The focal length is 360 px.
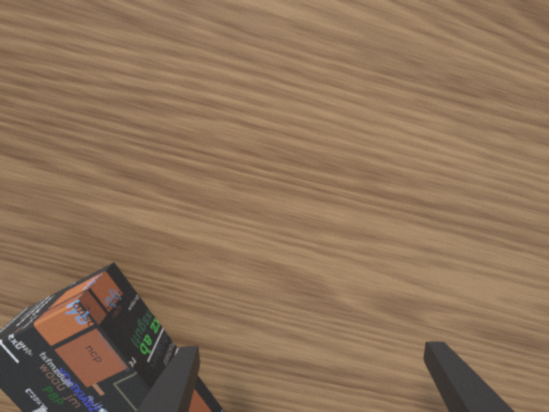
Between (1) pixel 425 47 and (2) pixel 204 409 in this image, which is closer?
(1) pixel 425 47

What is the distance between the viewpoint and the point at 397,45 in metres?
0.118

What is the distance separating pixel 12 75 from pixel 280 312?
0.417 ft

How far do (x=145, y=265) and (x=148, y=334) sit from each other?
2.6 centimetres

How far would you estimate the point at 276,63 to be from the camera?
120mm

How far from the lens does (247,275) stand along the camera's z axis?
5.63 inches

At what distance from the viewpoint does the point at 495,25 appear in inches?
4.60

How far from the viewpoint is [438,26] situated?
0.117 m

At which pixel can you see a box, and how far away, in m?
(88,350), 0.119 m

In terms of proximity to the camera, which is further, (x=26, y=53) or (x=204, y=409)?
(x=204, y=409)

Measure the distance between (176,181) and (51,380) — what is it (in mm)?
79

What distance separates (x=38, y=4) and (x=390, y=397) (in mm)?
199

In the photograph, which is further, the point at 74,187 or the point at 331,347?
the point at 331,347

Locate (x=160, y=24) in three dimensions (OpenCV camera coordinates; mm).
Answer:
(-36, -58, 116)

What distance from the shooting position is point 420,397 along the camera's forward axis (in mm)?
161

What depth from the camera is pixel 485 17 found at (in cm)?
11.6

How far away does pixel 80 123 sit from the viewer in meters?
0.125

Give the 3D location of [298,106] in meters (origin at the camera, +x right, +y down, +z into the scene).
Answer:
(0.008, -0.034, 0.124)
